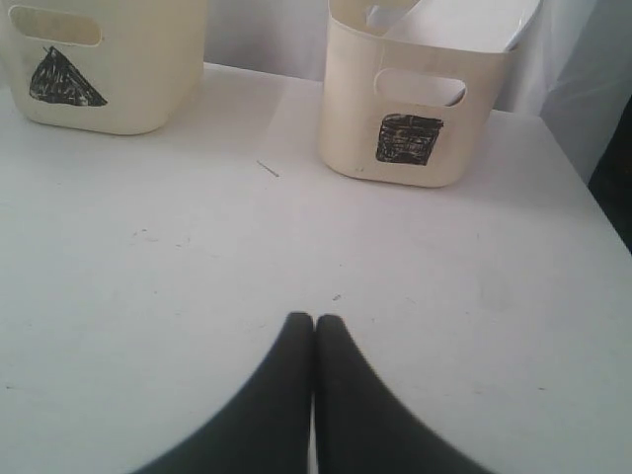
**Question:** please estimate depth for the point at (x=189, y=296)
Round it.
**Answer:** Around 35 cm

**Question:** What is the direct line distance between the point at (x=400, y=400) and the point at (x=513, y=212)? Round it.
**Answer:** Around 28 cm

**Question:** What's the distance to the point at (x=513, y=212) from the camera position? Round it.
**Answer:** Around 51 cm

